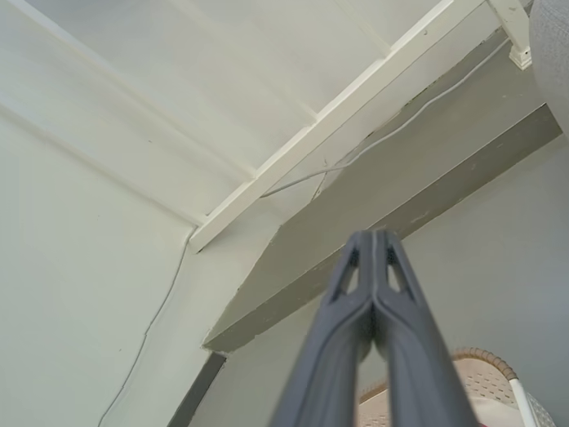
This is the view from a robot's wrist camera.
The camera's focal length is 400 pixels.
I need the actual distance from the spot at (193, 287) to the spot at (86, 278), not the on-screen one. [inches] Answer in a sentence. -> Taking depth into account, the spot at (193, 287) and the spot at (86, 278) are 8.8 inches apart.
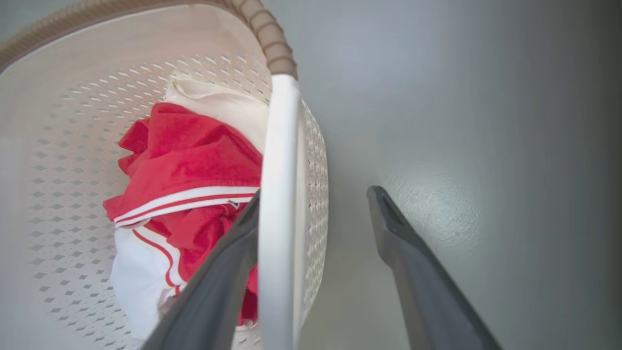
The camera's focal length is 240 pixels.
I need the actual distance from the spot at (51, 205) to the spot at (54, 238), not the on-screen one. [inches] Answer in a sentence. -> Taking depth into account, the spot at (51, 205) and the spot at (54, 238) are 1.2 inches apart.
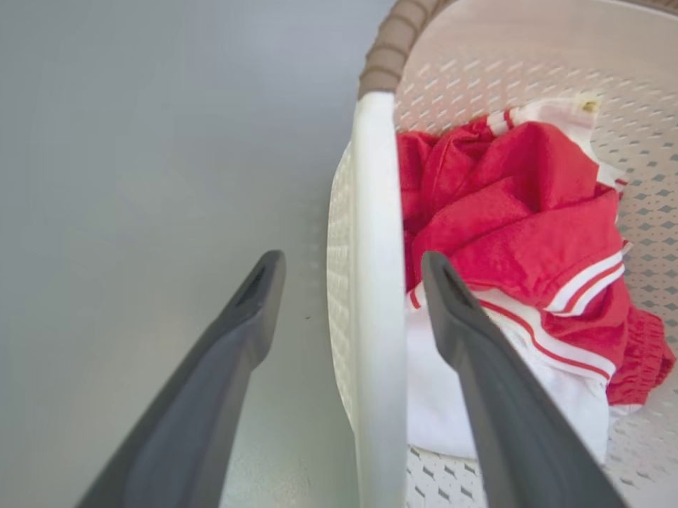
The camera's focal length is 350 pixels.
I need the actual distance from the spot at (497, 405) to the spot at (556, 487), not the on-screen one. [inches] Answer in a sentence. -> Taking depth into account, the spot at (497, 405) and the spot at (556, 487) are 0.6 inches apart.
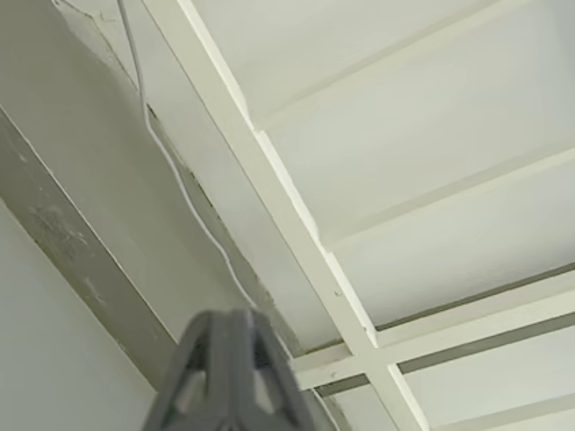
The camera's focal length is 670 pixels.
I need the actual distance from the spot at (45, 261) to the spot at (441, 396), not the on-screen one. [inches] Answer in a sentence. -> Taking depth into account, the spot at (45, 261) and the spot at (441, 396) are 30.0 inches apart.
